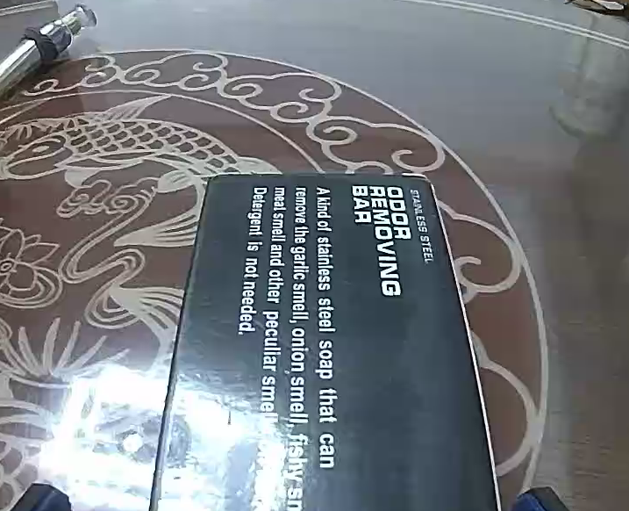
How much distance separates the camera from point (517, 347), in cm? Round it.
14
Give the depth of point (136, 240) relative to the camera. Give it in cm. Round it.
16
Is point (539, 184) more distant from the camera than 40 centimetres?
Nope
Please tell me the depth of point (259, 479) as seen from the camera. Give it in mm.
77
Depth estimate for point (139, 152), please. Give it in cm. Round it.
19
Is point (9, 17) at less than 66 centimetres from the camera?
Yep
